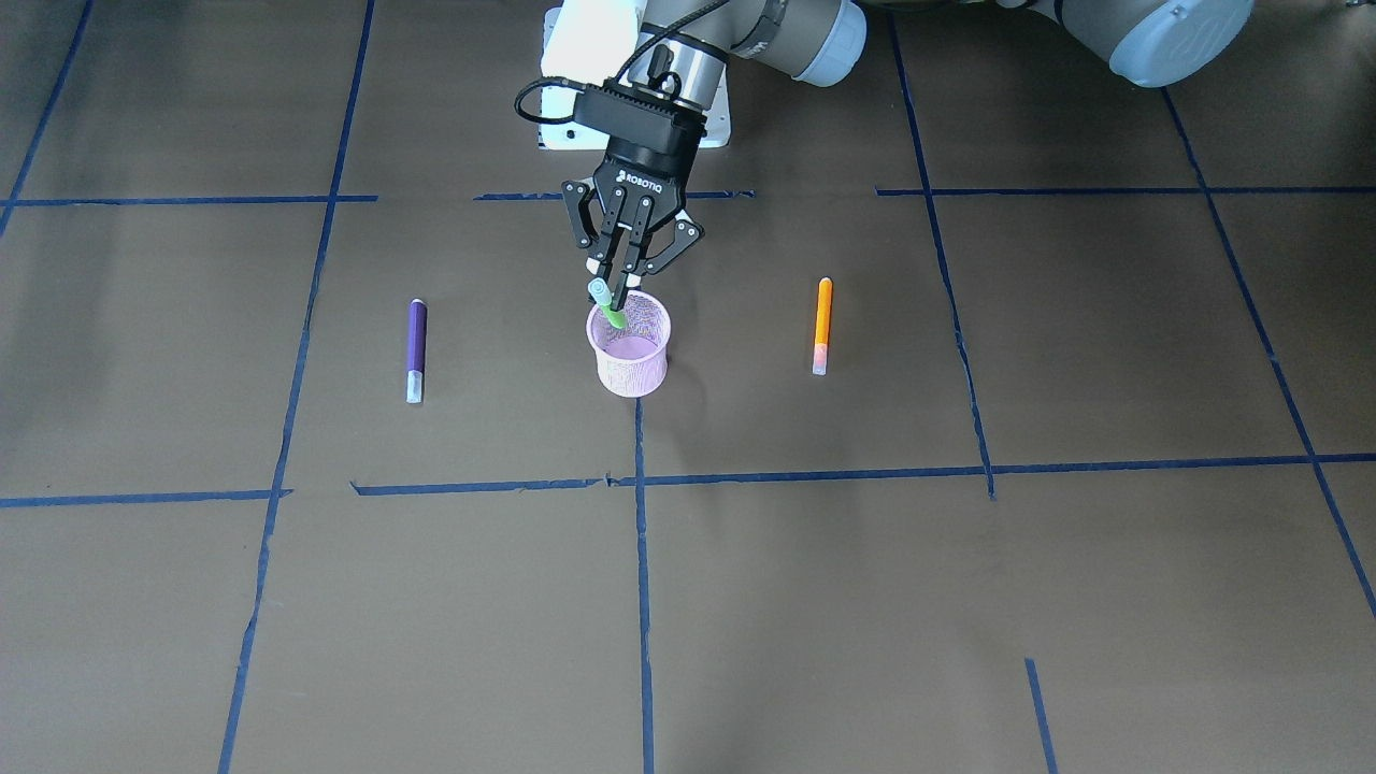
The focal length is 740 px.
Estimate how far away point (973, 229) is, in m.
1.002
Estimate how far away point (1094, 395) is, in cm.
90.5
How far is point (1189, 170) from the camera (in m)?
1.063
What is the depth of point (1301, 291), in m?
0.980
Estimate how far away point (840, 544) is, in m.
0.815
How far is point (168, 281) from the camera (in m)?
0.915
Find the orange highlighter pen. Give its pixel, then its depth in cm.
(821, 335), 91.6 cm
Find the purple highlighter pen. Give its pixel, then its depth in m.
(417, 309), 0.902 m
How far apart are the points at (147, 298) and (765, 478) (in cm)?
77.4
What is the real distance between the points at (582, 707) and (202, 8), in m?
1.128
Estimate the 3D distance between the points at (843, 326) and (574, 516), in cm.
40.1
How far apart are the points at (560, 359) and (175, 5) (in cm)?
82.9
